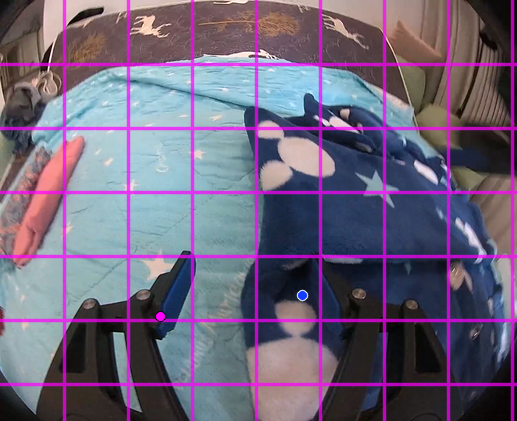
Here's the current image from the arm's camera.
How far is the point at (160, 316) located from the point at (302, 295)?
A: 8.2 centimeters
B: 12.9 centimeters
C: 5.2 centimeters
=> A
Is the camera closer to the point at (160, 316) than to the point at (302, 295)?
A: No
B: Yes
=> B
